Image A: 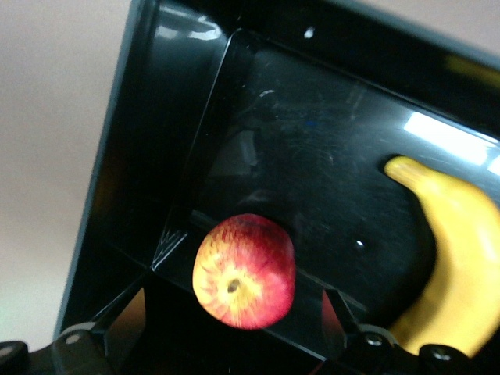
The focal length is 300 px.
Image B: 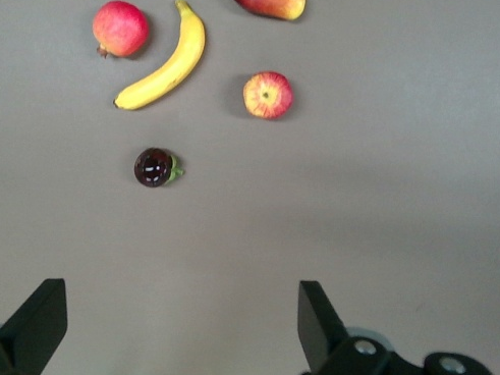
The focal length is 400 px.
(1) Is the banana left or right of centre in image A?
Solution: Right.
